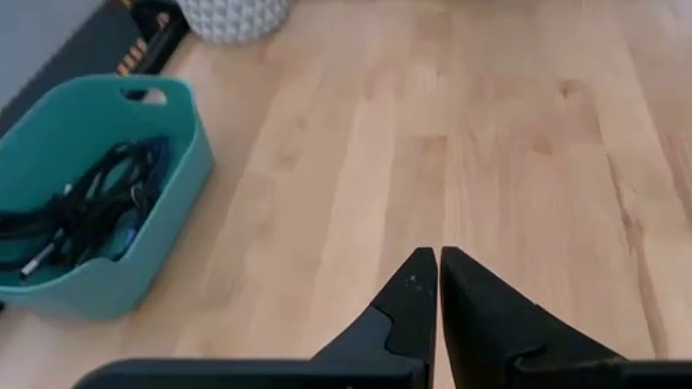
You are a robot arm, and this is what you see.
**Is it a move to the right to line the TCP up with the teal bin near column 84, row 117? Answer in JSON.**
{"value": false}

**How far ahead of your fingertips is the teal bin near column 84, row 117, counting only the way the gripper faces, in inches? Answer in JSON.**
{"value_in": 12.1}

